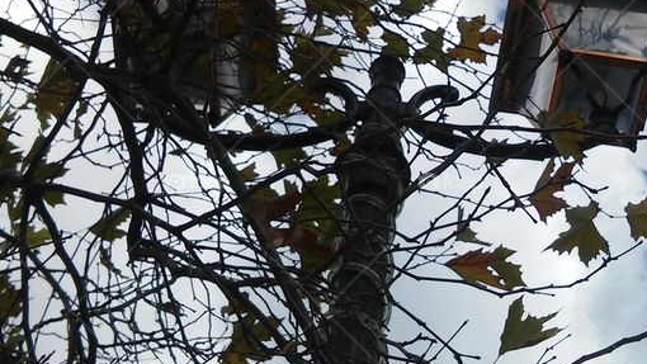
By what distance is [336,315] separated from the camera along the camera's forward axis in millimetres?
2266

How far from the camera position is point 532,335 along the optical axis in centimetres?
206

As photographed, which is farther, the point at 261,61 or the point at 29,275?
the point at 261,61

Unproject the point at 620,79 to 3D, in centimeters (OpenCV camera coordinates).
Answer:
(94, -32, 290)

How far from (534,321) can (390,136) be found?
2.74 feet

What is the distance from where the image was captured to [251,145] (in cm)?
290

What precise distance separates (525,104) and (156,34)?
1109mm

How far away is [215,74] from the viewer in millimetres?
2763

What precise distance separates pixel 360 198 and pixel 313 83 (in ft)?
1.42

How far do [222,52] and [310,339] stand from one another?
3.47 feet

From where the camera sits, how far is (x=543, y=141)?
2731 millimetres

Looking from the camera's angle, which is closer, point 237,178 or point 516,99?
point 237,178

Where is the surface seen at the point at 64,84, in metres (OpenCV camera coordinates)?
(-0.81, -0.31, 3.06)

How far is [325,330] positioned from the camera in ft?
7.40

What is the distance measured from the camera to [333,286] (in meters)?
2.38

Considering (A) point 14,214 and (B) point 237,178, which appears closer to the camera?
(B) point 237,178

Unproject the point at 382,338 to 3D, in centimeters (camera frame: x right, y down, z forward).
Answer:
(14, 37, 228)

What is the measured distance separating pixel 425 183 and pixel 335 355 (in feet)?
1.48

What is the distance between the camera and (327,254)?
2.54m

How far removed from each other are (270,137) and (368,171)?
0.32m

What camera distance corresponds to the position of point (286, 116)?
2.83 m
